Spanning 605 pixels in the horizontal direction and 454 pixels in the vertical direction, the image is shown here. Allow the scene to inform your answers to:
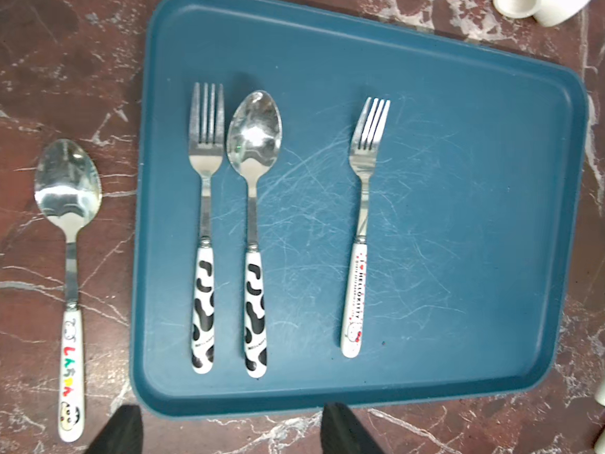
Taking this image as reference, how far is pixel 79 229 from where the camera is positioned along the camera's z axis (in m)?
0.204

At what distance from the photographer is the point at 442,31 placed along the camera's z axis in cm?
31.0

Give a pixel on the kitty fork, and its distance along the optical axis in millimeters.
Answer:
(362, 226), 278 millimeters

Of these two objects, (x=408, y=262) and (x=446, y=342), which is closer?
(x=408, y=262)

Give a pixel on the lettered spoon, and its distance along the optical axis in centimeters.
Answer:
[71,276], 20.0 centimeters

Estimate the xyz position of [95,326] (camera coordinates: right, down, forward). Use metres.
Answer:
(-0.138, 0.062, 0.214)

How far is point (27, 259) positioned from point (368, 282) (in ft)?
0.803

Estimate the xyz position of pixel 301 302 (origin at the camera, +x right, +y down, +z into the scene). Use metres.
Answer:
(-0.003, 0.052, 0.271)

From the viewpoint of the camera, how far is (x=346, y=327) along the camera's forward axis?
279 mm

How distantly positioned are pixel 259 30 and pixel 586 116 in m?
0.307

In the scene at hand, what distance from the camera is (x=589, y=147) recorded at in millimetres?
397

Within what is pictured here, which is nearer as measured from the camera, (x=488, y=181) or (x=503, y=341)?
(x=488, y=181)

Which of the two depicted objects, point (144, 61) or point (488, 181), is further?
point (488, 181)

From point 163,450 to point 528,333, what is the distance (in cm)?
34.0

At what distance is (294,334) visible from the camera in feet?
0.891

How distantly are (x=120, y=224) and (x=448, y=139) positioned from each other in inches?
10.41

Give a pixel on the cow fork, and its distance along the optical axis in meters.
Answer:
(204,233), 0.228 meters

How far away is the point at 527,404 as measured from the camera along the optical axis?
0.398 meters

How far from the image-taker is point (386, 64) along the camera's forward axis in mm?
284

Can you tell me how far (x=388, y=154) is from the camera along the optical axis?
291mm
